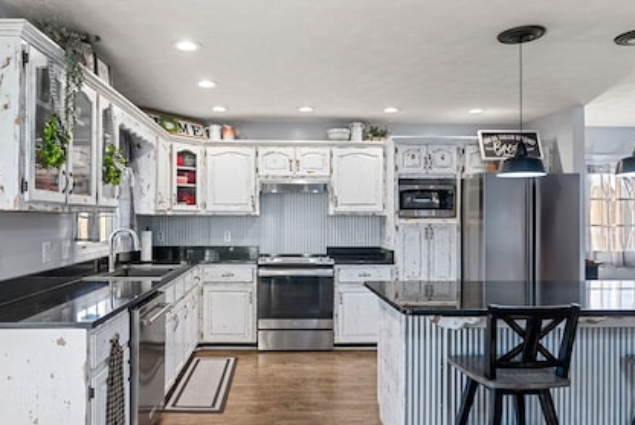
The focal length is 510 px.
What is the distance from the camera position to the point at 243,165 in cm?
525

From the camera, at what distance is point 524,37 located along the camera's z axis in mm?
3012

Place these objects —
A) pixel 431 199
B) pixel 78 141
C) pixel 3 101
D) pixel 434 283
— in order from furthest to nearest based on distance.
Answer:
1. pixel 431 199
2. pixel 434 283
3. pixel 78 141
4. pixel 3 101

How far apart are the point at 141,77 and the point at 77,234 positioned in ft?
4.12

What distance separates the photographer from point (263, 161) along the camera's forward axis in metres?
5.27

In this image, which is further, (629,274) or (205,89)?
(629,274)

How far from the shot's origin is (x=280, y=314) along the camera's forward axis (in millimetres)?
5061

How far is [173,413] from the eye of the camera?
3.36m

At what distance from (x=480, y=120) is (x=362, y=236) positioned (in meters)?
1.77

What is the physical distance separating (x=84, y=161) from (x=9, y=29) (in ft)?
2.71

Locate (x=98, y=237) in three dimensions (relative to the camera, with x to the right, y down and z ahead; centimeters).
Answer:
(-167, 19, 379)

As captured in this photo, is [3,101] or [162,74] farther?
[162,74]

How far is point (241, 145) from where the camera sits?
5.25 metres

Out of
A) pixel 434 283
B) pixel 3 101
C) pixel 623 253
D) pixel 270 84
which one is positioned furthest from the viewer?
pixel 623 253

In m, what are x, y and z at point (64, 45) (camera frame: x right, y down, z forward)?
(-1.29, -0.86, 2.55)

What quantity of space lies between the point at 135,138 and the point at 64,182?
1734mm

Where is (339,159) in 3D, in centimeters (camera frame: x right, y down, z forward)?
(22, -54, 533)

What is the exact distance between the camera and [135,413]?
2.69 meters

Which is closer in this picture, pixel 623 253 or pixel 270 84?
pixel 270 84

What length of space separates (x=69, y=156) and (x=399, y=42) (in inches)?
78.0

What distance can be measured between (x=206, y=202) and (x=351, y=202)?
149cm

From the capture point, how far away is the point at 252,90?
4.24 metres

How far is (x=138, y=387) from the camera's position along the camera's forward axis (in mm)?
2691
